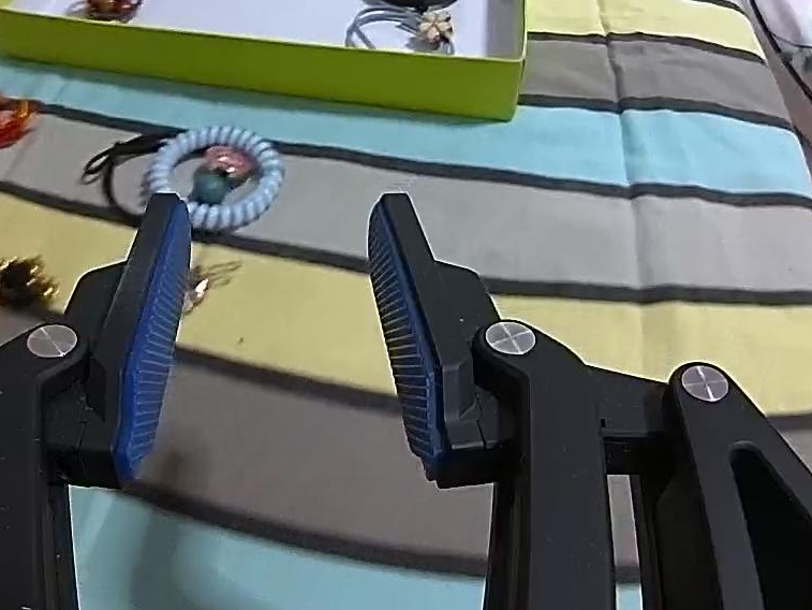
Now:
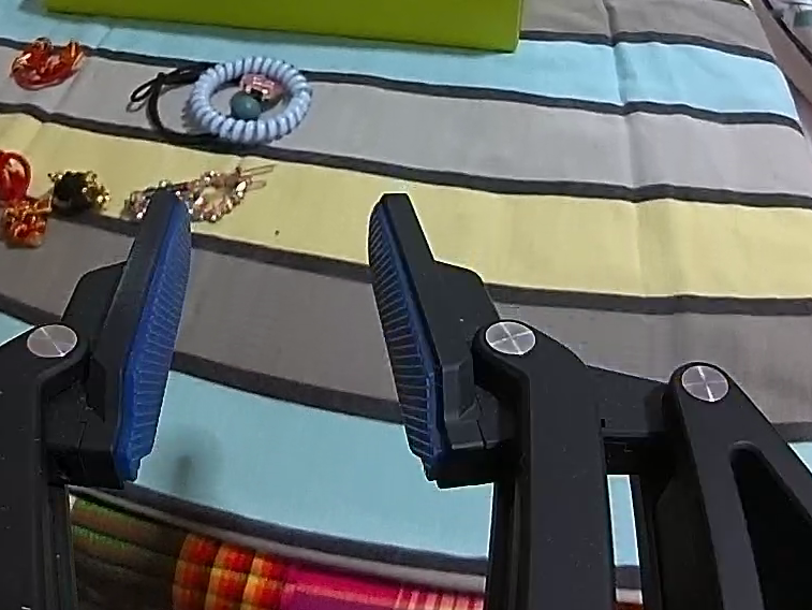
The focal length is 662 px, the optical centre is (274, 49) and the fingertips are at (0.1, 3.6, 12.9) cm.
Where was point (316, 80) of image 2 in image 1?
[290, 153]
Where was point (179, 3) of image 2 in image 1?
[142, 56]
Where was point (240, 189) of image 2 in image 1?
[201, 287]
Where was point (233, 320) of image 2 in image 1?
[194, 441]
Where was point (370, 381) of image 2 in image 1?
[343, 517]
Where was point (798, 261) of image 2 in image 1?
[810, 368]
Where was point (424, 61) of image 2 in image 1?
[410, 132]
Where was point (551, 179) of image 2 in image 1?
[550, 279]
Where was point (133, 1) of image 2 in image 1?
[93, 50]
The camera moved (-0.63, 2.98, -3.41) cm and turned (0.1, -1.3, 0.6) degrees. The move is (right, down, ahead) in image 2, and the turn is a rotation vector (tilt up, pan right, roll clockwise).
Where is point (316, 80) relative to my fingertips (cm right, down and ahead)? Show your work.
Match in image 1: (290, 153)
Lens distortion: small
Without the rotation = (290, 153) rotated by (-0.1, 1.3, -0.6) degrees = (306, 154)
Shift in y = 154 - 80 = 74 px
Pixels from centre = 154 - 49 = 105 px
Depth = (focal length * move down - pixels from centre * move ahead) / shift = (662 * 2.98 - 105 * (-3.41)) / 74 = (1972.76 - (-358.05)) / 74 = 2330.81 / 74 = 31.5 cm
Right of the camera = (x - centre x) * depth / focal length = (316 - 274) * 31.5 / 662 = 2.0 cm
Down from the camera = (y - centre y) * depth / focal length = (80 - 49) * 31.5 / 662 = 1.5 cm
Offset = (right, down, depth) - fingertips = (2.0, 1.5, 31.5) - (0.1, 3.6, 12.9) = (1.9, -2.1, 18.6) cm
If I closed now, would that point be between the fingertips? no
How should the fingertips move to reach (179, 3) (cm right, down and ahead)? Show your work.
Match in image 1: (142, 56)
Lens distortion: small
Without the rotation = (142, 56) rotated by (-0.1, 1.3, -0.6) degrees = (158, 58)
Shift in y = 58 - 3 = 55 px
Pixels from centre = 58 - 49 = 9 px
Depth = (focal length * move down - pixels from centre * move ahead) / shift = (662 * 2.98 - 9 * (-3.41)) / 55 = (1972.76 - (-30.69)) / 55 = 2003.45 / 55 = 36.4 cm
Right of the camera = (x - centre x) * depth / focal length = (179 - 274) * 36.4 / 662 = -5.2 cm
Down from the camera = (y - centre y) * depth / focal length = (3 - 49) * 36.4 / 662 = -2.5 cm
Offset = (right, down, depth) - fingertips = (-5.2, -2.5, 36.4) - (0.1, 3.6, 12.9) = (-5.3, -6.1, 23.5) cm
If I closed now, would that point be between the fingertips? no
